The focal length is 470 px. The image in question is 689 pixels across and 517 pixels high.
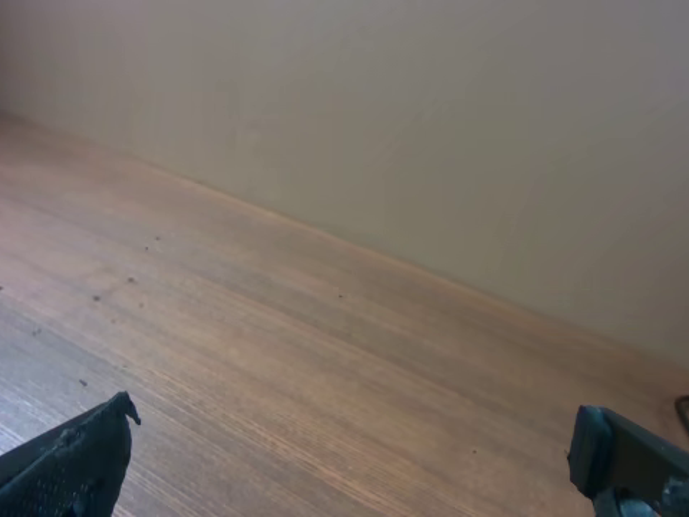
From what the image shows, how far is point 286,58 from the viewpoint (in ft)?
2.10

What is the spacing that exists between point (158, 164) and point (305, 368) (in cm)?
53.8

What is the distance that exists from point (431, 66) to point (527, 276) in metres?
0.29

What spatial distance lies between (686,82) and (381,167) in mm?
352

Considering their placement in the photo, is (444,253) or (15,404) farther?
(444,253)

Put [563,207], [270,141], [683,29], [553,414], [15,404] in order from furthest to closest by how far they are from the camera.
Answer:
1. [270,141]
2. [563,207]
3. [683,29]
4. [553,414]
5. [15,404]

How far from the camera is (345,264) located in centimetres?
60.7

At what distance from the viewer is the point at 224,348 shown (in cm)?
40.8

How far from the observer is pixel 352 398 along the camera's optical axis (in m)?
0.38

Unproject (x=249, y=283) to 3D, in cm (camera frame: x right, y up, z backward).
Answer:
(-10.4, -2.7, -51.5)

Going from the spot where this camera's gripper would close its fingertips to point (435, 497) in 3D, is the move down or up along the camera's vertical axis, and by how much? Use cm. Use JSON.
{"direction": "down", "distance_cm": 12.8}

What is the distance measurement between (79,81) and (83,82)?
0.01 metres

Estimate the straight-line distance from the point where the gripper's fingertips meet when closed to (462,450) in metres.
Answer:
0.30

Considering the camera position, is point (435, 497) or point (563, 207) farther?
point (563, 207)

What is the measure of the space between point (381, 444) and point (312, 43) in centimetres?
50.9

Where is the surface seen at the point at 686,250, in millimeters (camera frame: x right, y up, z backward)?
(389, 9, -513)

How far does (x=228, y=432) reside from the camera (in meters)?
0.33

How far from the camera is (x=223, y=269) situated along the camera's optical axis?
1.747ft

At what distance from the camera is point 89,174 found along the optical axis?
70.2 cm

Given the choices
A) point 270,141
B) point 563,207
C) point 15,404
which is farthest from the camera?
point 270,141

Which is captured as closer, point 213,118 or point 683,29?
point 683,29

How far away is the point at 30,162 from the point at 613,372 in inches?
32.57

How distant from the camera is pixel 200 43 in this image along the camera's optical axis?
0.69 metres

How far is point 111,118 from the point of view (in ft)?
2.63

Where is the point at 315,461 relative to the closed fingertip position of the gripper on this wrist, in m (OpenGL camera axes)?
(-0.023, -0.105, -0.225)

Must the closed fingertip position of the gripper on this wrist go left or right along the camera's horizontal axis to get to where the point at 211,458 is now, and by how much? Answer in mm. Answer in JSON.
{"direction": "left", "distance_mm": 89}

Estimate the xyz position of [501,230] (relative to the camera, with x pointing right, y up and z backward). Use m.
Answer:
(0.202, 0.036, -0.592)
